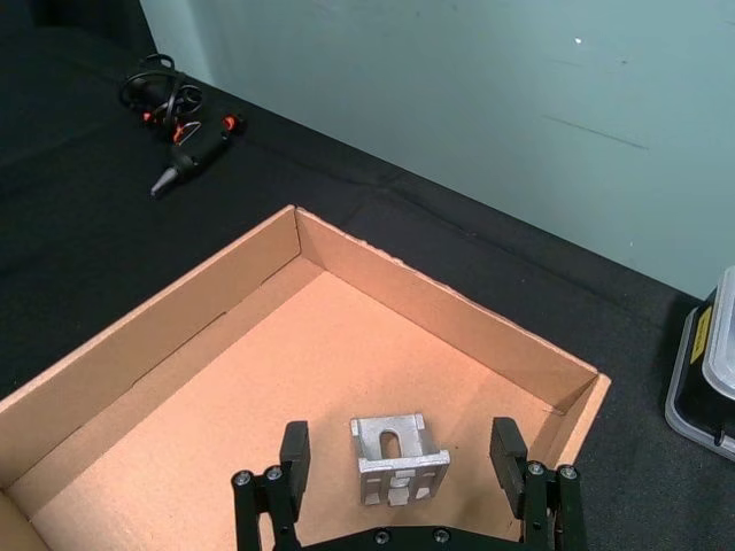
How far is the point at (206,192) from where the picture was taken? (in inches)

I'd estimate 14.1 in.

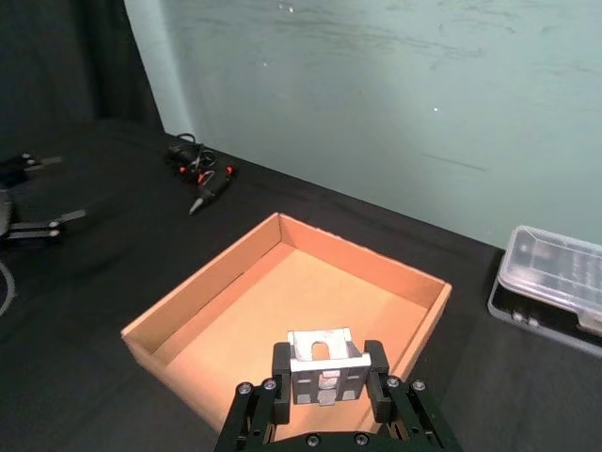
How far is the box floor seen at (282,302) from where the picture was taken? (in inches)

I'd estimate 14.4 in.

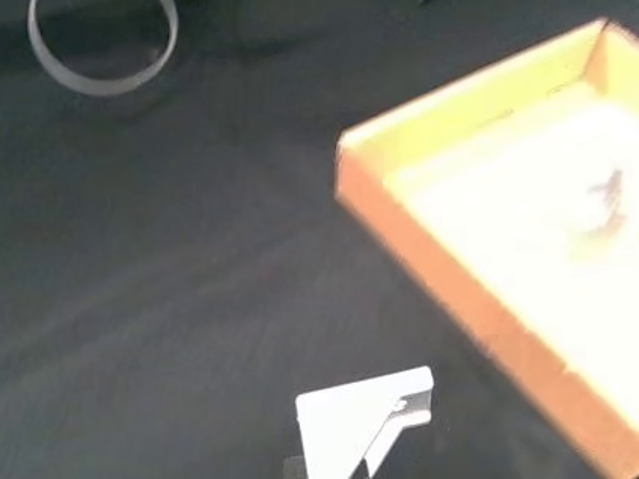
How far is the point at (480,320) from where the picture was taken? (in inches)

I'd estimate 10.5 in.

